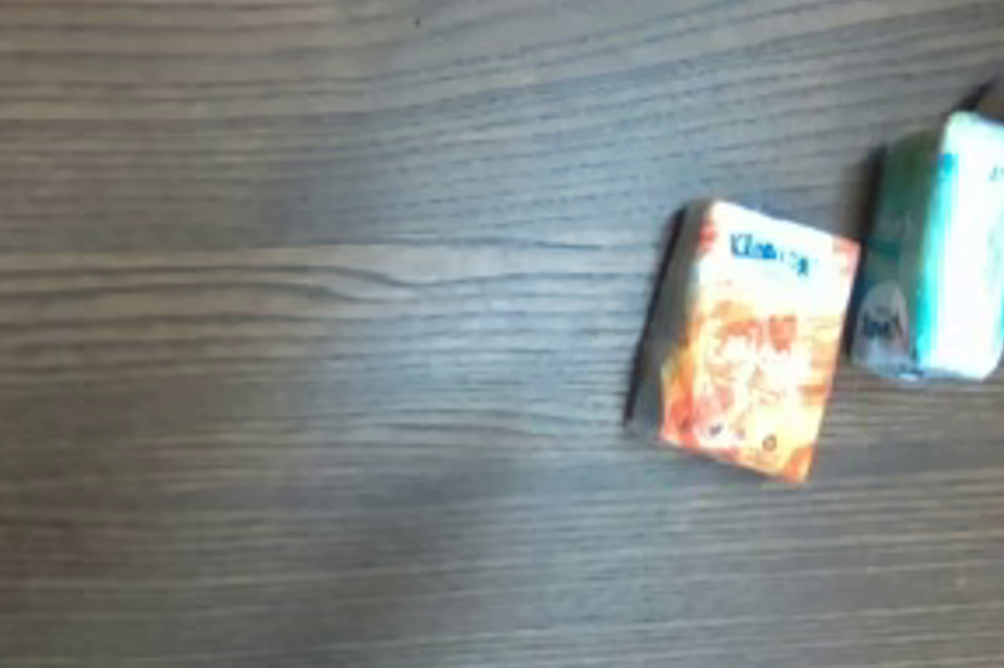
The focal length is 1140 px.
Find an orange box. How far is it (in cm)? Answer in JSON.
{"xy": [753, 299], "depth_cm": 33.6}
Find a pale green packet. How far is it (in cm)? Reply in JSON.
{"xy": [932, 320], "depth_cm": 32.3}
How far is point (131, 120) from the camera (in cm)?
34.0
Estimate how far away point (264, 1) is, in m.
0.349
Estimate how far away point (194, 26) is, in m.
0.345
